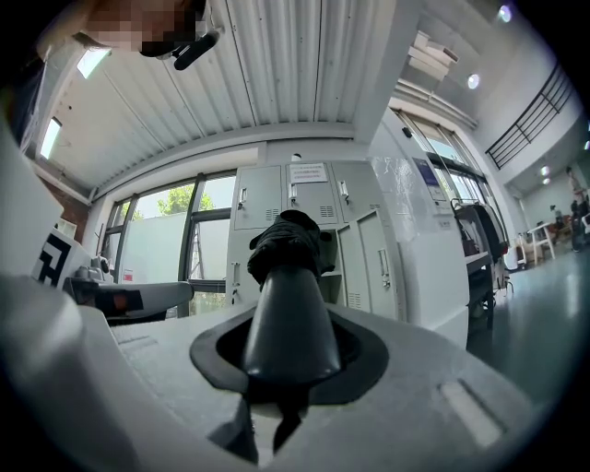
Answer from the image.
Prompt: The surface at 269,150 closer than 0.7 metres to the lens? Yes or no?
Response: No

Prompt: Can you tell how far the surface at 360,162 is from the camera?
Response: 0.83 metres

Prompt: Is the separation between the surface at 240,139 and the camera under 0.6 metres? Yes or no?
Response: No

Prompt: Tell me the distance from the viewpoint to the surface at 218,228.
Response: 1.54 metres

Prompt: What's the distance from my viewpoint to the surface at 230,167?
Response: 1.70 metres

